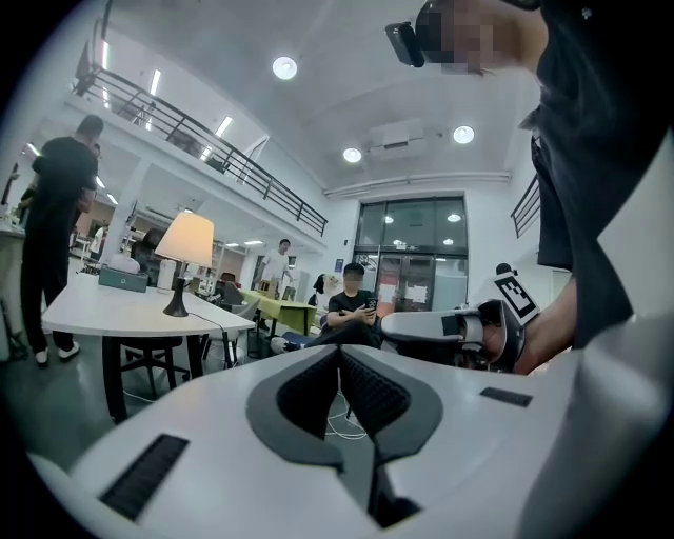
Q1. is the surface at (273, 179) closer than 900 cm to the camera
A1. yes

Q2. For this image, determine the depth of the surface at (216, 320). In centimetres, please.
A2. 51

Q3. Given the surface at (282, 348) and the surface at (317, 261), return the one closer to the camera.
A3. surface at (282, 348)

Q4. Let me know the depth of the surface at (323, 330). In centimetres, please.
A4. 128

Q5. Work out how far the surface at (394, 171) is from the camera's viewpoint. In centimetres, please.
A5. 454

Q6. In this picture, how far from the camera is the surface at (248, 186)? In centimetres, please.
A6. 330

